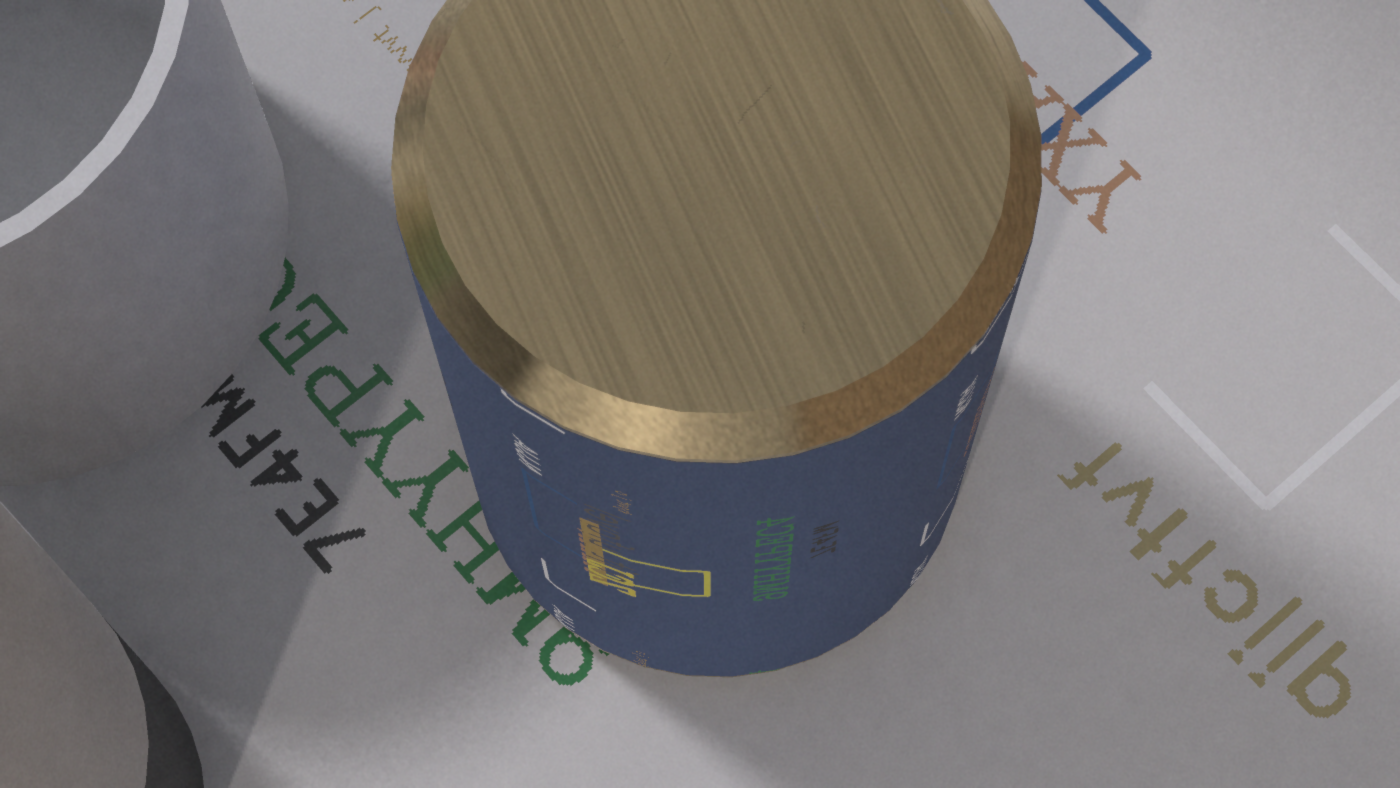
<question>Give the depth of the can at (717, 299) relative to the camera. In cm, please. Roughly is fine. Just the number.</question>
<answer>28</answer>
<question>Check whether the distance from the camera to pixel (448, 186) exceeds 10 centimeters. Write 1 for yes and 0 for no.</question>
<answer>1</answer>
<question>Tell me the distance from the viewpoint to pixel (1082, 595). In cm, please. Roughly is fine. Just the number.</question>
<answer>38</answer>
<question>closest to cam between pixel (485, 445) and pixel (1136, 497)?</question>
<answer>pixel (485, 445)</answer>
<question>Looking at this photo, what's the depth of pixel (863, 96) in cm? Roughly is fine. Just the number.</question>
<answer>29</answer>
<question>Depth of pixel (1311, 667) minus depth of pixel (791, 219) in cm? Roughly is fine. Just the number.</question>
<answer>9</answer>
